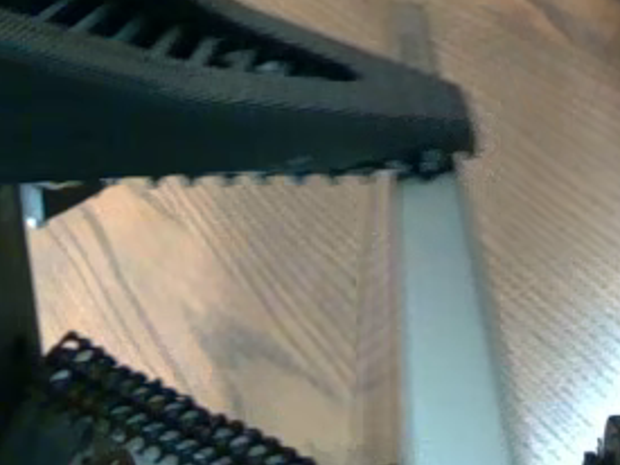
Q1. Report the depth value at point (156, 312). In millimeters, please. Roughly is fine. Spell it out.
A1. Four hundred forty-two millimetres

Q2. Okay, point (291, 195) versus point (122, 80): which one's closer to the camera?
A2. Point (122, 80)

Q3. From this vantage point, how far off is point (551, 238), in millimeters? Roughly is fine. Spell it out.
A3. Two hundred sixty-two millimetres

